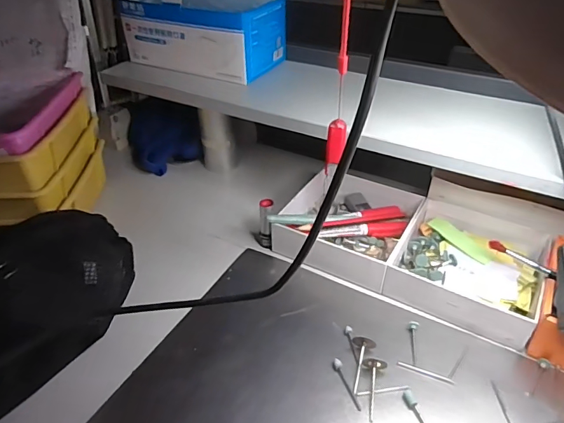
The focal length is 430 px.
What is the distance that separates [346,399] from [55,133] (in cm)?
38.4

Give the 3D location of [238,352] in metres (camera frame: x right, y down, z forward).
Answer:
(-0.039, 0.126, 0.384)

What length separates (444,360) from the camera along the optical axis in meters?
0.370

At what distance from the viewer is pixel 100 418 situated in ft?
1.116

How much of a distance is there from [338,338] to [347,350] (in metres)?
0.016

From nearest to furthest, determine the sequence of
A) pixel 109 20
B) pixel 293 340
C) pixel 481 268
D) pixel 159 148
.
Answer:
pixel 293 340 < pixel 481 268 < pixel 109 20 < pixel 159 148

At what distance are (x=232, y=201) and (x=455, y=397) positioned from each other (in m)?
0.399

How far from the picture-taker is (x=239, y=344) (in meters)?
0.391

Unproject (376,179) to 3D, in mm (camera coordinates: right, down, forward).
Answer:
(132, -45, 602)

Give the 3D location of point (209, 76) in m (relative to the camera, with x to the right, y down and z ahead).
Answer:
(-0.093, -0.173, 0.552)

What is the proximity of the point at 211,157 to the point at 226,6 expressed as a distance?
0.647 feet

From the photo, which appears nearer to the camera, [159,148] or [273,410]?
[273,410]

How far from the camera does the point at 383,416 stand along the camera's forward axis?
0.334m

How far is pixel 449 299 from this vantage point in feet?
1.304

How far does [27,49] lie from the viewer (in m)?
0.502

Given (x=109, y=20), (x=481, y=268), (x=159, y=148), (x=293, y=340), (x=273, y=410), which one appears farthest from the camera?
(x=159, y=148)

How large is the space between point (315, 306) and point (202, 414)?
0.471ft

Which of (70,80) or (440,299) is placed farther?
(70,80)

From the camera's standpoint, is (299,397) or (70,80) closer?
(299,397)

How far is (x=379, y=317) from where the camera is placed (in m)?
0.408

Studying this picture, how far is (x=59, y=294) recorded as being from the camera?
35.8 centimetres

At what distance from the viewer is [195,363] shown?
1.231ft

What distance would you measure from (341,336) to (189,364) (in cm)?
13.7
